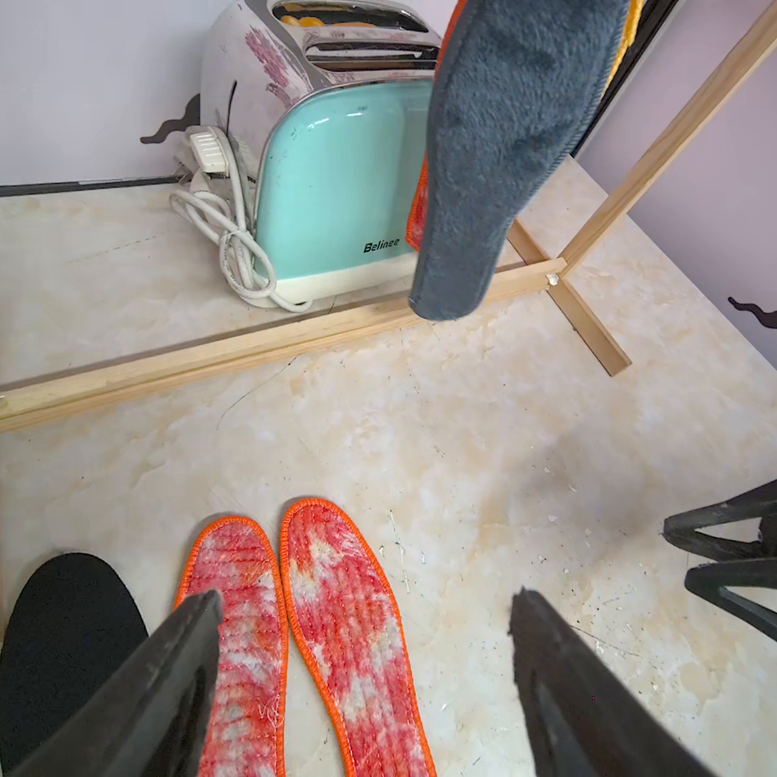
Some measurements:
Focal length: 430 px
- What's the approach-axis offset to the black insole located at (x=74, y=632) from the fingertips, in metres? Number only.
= 0.104
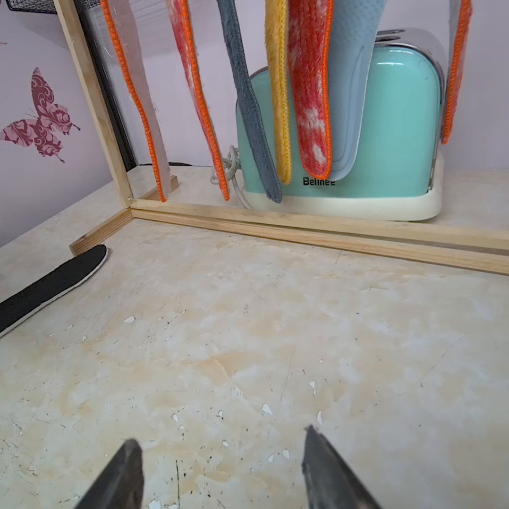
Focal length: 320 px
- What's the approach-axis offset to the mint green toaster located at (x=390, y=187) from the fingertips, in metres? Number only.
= 0.332
